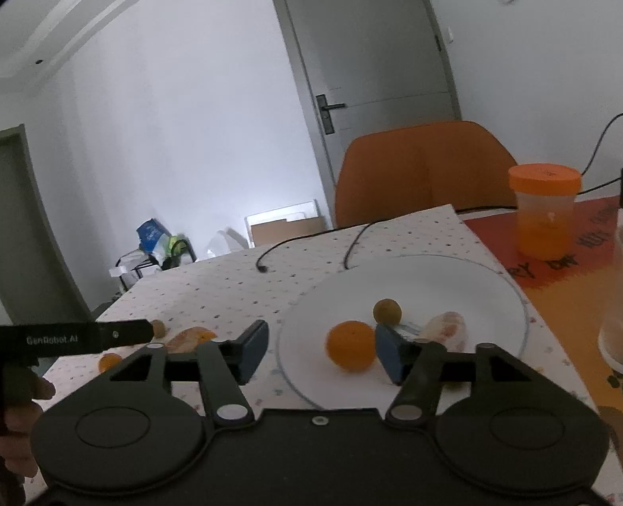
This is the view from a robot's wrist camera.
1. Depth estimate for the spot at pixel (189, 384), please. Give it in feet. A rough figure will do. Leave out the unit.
1
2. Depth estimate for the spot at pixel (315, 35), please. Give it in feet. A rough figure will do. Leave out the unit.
5
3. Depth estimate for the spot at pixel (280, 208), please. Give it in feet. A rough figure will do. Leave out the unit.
6
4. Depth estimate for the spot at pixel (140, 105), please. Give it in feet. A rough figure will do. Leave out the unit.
5
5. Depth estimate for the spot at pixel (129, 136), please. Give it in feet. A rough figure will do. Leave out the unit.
6
